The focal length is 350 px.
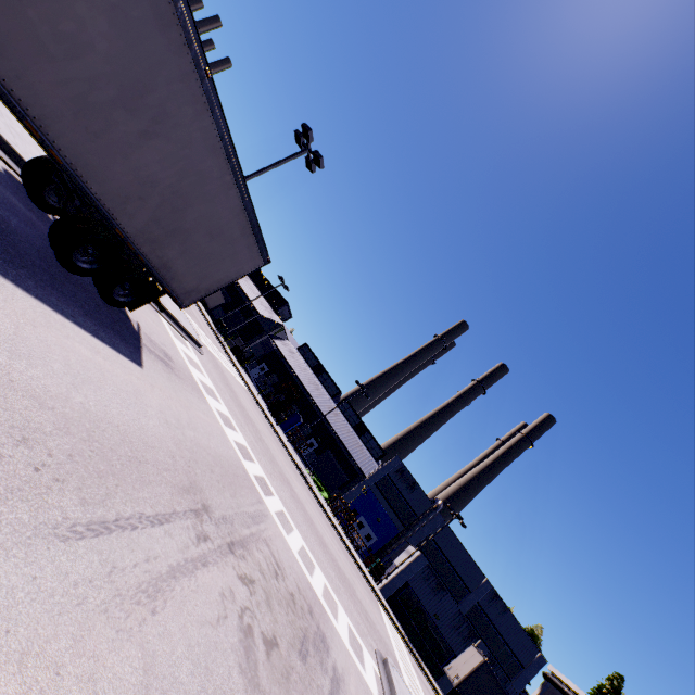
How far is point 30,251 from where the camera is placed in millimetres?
5832

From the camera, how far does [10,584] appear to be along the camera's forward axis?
231 cm

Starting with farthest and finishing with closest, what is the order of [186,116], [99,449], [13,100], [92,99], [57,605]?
[186,116], [92,99], [13,100], [99,449], [57,605]

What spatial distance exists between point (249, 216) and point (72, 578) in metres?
7.63

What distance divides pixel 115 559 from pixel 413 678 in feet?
74.9

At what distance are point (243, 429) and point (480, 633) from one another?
38.6 m

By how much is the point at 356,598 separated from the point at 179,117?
1983 centimetres

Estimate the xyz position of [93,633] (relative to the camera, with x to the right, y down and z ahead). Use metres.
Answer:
(-1.95, 2.20, 2.67)

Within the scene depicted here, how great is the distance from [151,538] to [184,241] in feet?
20.4

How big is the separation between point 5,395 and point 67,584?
1.85m

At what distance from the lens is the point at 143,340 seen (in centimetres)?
909

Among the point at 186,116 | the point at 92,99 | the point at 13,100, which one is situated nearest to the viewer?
the point at 13,100

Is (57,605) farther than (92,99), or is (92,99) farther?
(92,99)

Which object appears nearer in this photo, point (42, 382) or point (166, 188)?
point (42, 382)

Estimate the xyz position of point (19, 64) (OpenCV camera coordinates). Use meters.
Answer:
(-4.22, -3.63, 4.46)

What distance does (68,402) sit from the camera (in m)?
4.21

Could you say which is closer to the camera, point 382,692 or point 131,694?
point 131,694

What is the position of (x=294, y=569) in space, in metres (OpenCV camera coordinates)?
(-1.42, 5.99, 9.37)

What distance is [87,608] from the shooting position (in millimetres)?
2742

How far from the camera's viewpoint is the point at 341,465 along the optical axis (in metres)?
49.8

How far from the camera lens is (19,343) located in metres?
3.99

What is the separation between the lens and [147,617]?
328 centimetres

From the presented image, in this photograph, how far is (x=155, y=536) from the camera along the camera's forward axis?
421 centimetres
